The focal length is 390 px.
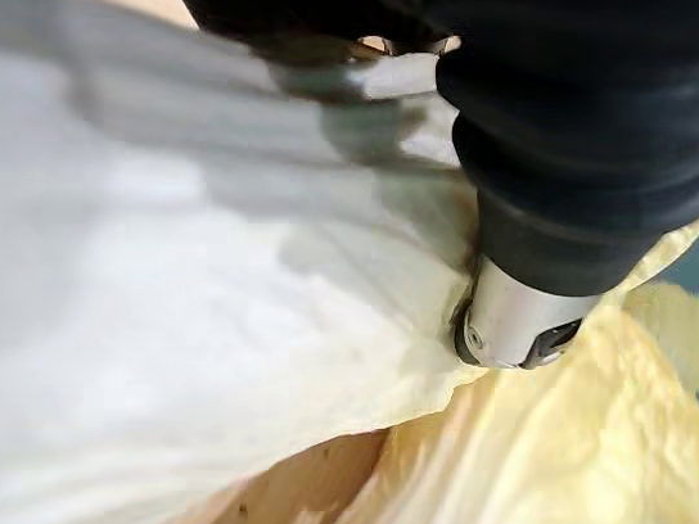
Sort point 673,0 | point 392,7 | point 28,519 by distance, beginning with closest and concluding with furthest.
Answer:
1. point 673,0
2. point 392,7
3. point 28,519

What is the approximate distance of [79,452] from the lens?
95mm

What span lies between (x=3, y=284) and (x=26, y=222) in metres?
0.02

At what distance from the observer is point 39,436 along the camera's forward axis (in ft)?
0.30

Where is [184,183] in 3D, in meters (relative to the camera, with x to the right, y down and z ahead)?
(-0.042, -0.020, 0.104)

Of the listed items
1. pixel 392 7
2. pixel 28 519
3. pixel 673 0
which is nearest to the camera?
pixel 673 0

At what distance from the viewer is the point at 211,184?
0.10 metres

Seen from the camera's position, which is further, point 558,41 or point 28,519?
point 28,519

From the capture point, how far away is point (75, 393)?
0.09 m

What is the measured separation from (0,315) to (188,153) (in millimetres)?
54

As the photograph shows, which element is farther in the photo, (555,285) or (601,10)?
(555,285)

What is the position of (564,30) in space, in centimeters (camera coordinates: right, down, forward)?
(2.8, -3.1, 4.8)

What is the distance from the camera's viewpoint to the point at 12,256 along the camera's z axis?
0.308ft

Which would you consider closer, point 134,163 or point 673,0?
point 673,0

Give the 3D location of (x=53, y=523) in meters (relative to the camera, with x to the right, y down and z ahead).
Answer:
(-0.068, 0.060, 0.096)

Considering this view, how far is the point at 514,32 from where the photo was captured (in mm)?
54

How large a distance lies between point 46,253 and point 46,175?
0.080 feet

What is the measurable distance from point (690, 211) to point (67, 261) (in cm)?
13.0

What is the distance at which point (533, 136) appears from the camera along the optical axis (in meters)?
0.06

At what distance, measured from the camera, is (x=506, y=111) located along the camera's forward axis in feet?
0.21

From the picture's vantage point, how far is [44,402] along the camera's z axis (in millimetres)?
90
